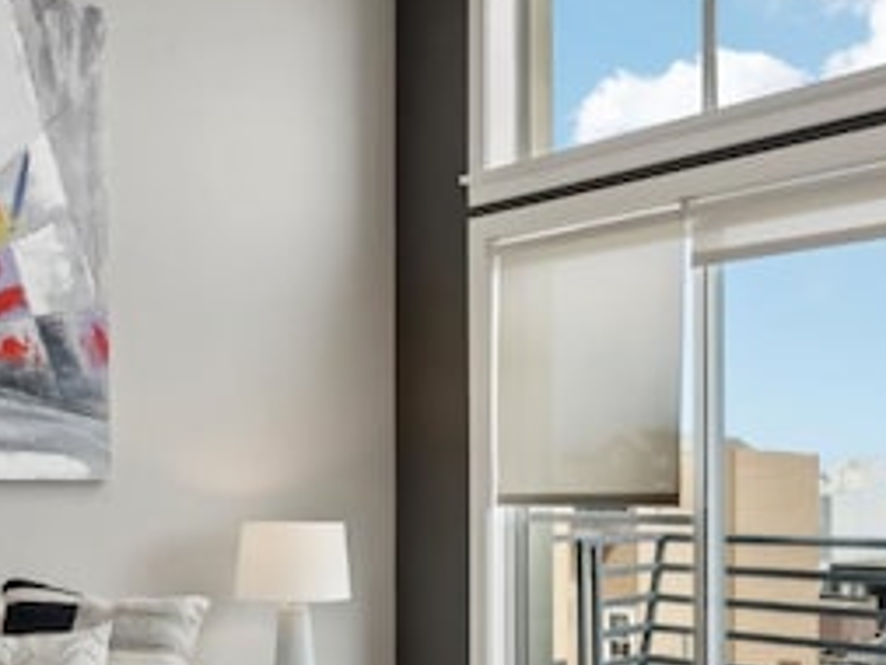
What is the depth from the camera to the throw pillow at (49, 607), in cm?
301.6
